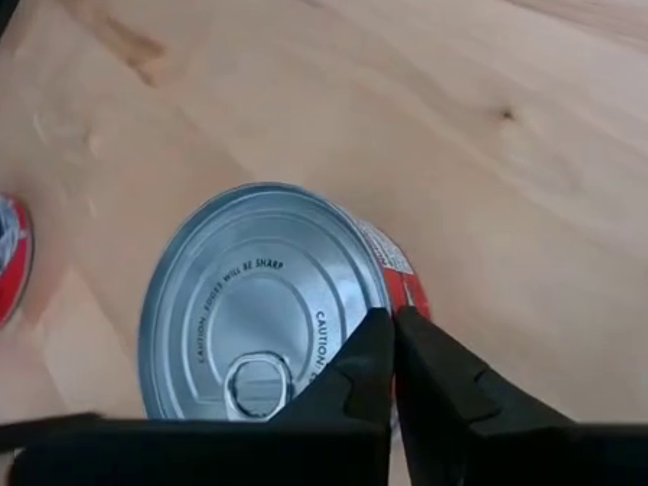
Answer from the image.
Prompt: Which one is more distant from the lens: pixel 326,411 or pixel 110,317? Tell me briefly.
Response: Pixel 110,317, by depth.

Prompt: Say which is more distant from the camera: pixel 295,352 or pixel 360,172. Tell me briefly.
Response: Pixel 360,172 is deeper.

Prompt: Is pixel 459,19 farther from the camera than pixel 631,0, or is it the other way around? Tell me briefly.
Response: Farther: pixel 459,19

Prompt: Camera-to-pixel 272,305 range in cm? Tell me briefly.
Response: Approximately 12.3cm.

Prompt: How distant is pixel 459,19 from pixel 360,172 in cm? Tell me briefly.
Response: 5.6cm or so.

